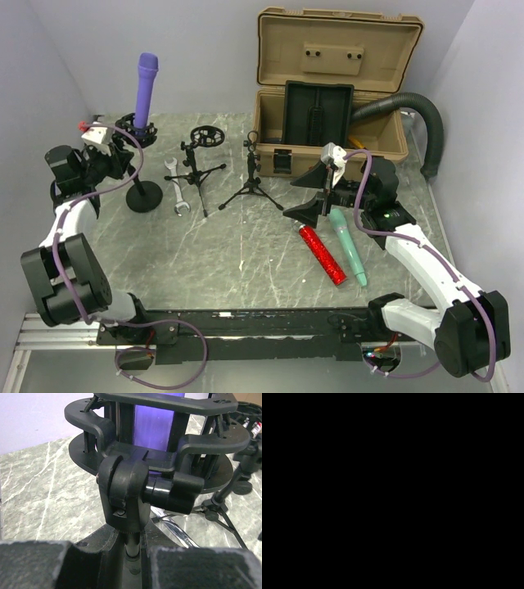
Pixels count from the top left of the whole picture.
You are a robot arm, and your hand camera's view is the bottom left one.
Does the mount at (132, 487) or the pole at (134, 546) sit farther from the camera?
The pole lies farther out.
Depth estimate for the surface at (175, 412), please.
Roughly 8.3 cm.
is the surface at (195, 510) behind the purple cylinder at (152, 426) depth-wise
yes
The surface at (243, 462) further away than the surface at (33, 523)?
no
